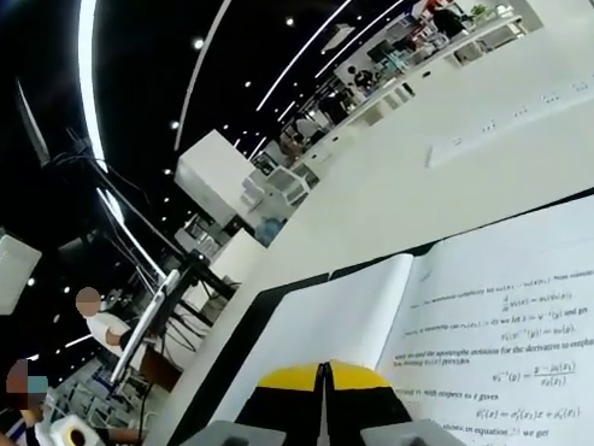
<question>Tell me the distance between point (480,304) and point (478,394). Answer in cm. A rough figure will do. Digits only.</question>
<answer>4</answer>
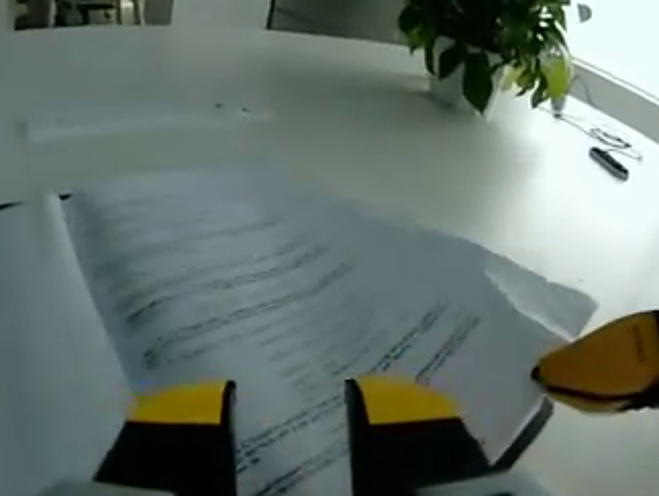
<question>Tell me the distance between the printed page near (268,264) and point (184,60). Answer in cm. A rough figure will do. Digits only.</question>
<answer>54</answer>
